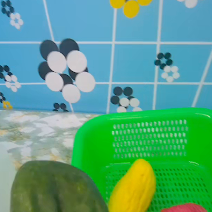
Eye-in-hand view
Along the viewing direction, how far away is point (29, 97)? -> 699 mm or so.
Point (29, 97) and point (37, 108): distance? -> 41 mm
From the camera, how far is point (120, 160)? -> 474 mm, roughly.
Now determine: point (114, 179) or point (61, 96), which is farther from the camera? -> Point (61, 96), by depth.
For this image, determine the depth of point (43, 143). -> 547 mm, roughly.
